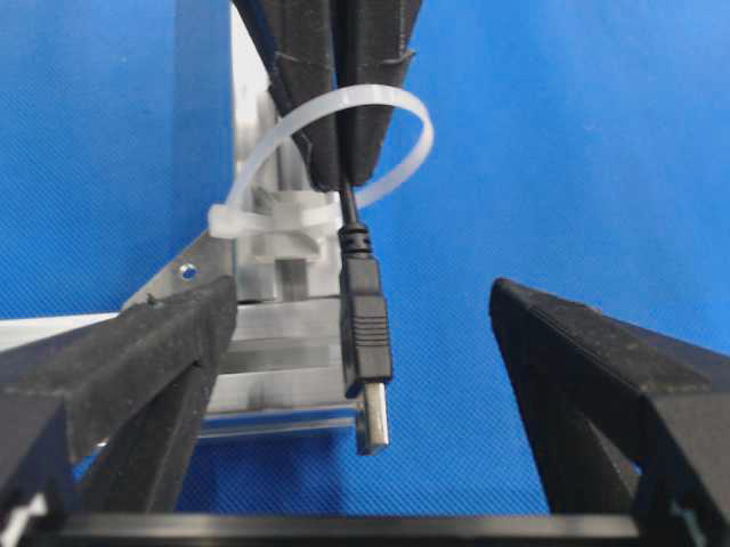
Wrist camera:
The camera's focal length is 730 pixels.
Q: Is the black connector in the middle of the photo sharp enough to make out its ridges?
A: Yes, it is clear enough for its ridges to be seen.
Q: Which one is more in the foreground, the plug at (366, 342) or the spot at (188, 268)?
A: The plug.
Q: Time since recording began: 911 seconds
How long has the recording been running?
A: 911 seconds
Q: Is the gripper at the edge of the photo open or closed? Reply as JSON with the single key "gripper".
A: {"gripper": "open"}
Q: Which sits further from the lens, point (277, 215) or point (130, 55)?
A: Point (130, 55).
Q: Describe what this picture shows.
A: A black cable connector with a metal tip hangs beside a silver metal frame with a white plastic tie, above a blue textured surface, with dark gripper fingers at either side.
